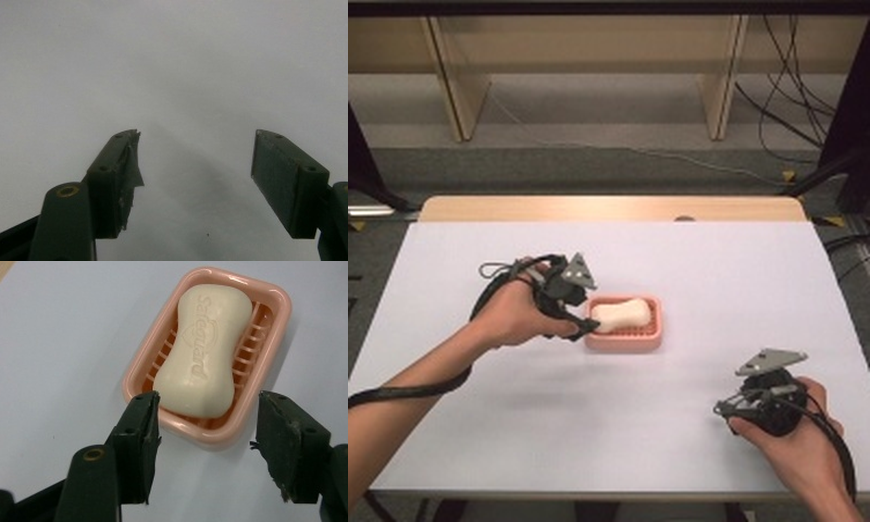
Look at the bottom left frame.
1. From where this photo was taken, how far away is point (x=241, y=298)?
Roughly 16.5 centimeters.
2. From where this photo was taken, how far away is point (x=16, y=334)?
Roughly 25.3 centimeters.
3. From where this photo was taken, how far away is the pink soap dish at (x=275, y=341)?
Roughly 16.3 centimeters.
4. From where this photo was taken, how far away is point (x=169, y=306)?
Roughly 19.0 centimeters.
